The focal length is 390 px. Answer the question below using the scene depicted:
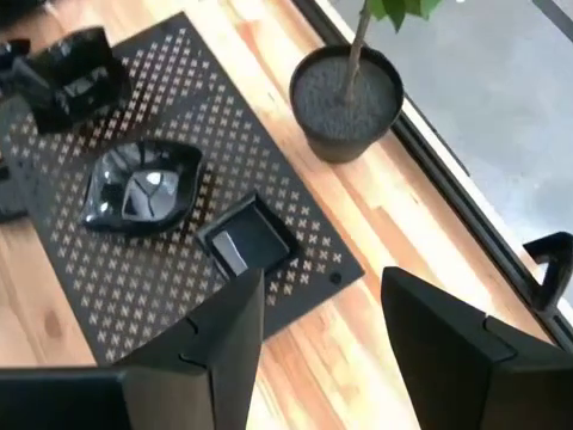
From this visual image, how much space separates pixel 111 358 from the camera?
29.9cm

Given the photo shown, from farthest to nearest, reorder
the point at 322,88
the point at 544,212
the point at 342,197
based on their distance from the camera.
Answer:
the point at 544,212 → the point at 342,197 → the point at 322,88

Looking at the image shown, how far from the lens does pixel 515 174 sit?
1376 mm

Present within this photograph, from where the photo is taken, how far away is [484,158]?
1398 millimetres

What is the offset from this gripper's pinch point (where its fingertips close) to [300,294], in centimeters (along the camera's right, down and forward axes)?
(-0.1, 4.5, 20.2)

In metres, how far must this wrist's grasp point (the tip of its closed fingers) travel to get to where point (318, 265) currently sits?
0.21

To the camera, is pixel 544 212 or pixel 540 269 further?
pixel 544 212

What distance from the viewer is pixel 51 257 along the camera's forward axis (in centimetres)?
32.4

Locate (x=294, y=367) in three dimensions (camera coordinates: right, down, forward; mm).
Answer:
(9, 167, 423)

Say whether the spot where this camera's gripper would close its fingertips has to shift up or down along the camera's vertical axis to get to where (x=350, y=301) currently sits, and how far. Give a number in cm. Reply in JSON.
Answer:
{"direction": "down", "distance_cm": 8.0}

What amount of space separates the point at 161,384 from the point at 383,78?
0.44 m

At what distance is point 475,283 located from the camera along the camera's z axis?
44.1 cm

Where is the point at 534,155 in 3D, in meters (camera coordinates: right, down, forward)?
(0.908, -0.217, 1.395)

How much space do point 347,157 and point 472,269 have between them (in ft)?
0.64

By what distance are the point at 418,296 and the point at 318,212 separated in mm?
247

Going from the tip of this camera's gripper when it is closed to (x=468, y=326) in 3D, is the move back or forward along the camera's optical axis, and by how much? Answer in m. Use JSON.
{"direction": "back", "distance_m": 0.040}

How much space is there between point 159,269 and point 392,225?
276 millimetres

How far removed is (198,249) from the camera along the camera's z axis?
0.32 meters

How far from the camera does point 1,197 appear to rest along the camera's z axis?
463 millimetres

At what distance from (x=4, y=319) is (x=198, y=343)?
0.50 metres

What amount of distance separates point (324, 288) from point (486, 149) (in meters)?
1.34

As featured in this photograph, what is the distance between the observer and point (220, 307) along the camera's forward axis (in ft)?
0.26

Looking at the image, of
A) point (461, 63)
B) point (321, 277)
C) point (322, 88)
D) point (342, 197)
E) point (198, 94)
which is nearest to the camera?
point (321, 277)

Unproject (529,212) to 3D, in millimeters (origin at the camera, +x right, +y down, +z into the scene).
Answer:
(852, -10, 1335)

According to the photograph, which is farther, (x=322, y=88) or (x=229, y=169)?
(x=322, y=88)

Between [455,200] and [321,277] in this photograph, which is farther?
[455,200]

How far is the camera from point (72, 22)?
1.847 ft
